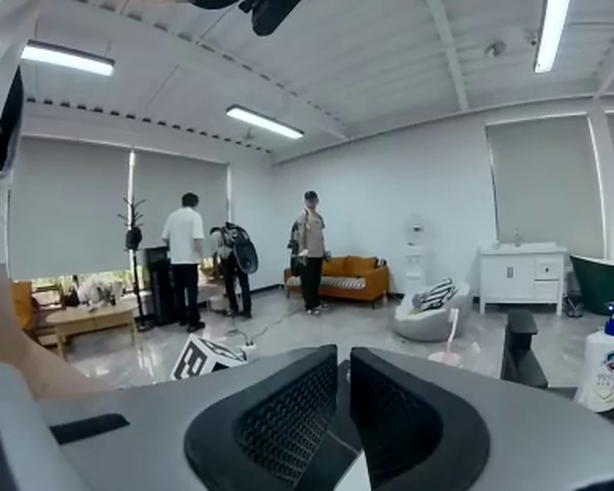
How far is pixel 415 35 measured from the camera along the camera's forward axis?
154.4cm

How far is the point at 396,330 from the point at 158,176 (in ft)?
13.013

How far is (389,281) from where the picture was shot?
354.6 cm

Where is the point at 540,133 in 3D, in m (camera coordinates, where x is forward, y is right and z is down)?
(2.046, 3.015, -1.466)

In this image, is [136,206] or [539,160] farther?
[136,206]

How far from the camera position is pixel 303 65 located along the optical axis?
6.897 ft

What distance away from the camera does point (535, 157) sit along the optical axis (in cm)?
213.7

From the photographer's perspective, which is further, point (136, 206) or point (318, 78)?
point (136, 206)

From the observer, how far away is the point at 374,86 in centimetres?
242.1

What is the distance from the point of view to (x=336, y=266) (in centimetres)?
387.5

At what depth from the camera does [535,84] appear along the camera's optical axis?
70.29 inches

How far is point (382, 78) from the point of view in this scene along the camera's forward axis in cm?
226.4

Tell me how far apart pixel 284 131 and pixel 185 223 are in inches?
66.56

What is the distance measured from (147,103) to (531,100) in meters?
4.870

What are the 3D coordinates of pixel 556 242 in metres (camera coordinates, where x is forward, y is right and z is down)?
(2.066, 3.126, 0.004)

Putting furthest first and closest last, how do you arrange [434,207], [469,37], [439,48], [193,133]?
[193,133]
[434,207]
[439,48]
[469,37]

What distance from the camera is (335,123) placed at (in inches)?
132.01

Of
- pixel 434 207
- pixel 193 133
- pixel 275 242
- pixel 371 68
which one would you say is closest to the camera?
pixel 371 68

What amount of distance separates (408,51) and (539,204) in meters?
2.486

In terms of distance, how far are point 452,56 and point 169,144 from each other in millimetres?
3927

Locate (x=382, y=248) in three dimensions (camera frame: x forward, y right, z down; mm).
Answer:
(3603, 1179, 57)

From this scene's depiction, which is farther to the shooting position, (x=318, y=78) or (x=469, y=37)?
(x=318, y=78)

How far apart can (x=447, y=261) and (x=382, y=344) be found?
1643 millimetres
